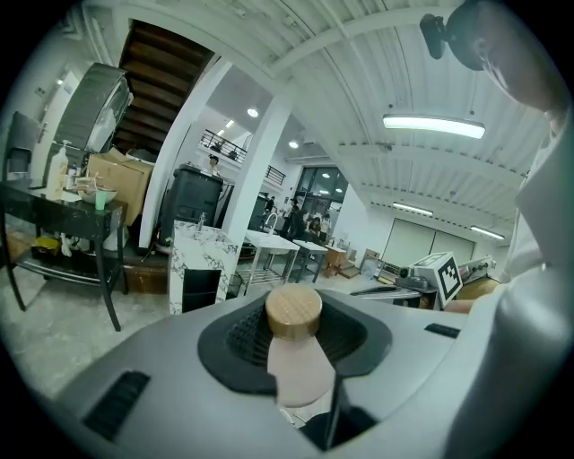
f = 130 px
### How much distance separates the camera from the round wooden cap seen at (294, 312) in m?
approximately 0.08 metres

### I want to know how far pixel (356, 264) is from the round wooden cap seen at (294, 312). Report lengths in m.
approximately 6.07 metres

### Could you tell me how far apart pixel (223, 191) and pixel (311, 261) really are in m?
approximately 2.43 metres

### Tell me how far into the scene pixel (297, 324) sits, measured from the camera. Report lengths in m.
approximately 0.08 metres

